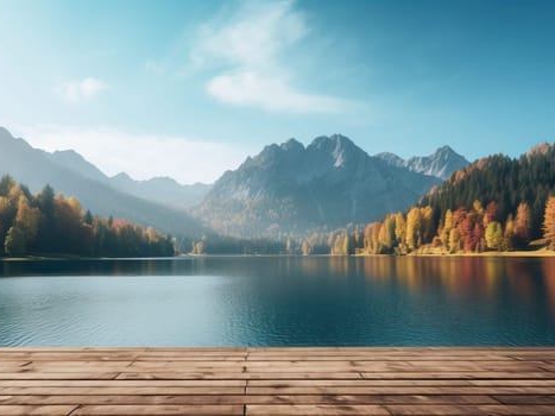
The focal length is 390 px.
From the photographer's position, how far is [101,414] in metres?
7.98

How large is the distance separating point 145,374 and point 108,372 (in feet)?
3.79

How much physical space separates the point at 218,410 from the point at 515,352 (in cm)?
1066

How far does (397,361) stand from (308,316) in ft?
115

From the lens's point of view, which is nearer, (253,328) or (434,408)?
(434,408)

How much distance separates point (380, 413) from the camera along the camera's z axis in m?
8.46

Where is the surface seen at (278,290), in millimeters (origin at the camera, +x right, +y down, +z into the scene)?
(22, 15460, 72241)

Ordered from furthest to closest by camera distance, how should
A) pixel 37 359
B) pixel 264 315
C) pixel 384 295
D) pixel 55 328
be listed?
pixel 384 295 → pixel 264 315 → pixel 55 328 → pixel 37 359

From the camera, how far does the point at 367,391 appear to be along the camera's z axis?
31.8ft

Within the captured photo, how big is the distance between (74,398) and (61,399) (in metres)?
0.29

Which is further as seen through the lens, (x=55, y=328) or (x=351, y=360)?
(x=55, y=328)

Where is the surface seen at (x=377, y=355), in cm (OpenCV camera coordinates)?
(316, 479, 1284)

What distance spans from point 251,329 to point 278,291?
3090 cm

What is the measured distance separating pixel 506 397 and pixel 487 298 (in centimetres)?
5305

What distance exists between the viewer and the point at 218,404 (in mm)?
8659

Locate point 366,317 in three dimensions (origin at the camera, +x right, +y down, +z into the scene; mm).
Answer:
(9907, 12513, 44974)

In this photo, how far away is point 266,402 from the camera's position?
350 inches

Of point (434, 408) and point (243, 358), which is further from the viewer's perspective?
point (243, 358)

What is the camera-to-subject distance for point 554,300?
5435 centimetres

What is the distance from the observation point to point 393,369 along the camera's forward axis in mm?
11444

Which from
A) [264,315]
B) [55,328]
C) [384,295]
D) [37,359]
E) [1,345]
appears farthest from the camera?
[384,295]

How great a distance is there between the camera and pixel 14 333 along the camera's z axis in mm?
34885

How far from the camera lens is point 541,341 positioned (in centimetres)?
3457
